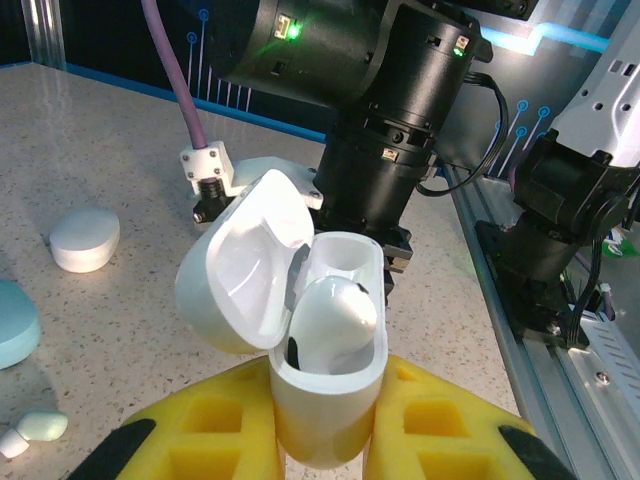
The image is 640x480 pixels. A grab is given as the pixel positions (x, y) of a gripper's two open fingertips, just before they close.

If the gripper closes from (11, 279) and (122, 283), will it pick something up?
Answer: No

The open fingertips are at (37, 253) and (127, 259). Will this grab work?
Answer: Yes

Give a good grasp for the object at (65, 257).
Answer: [[44, 240], [130, 254]]

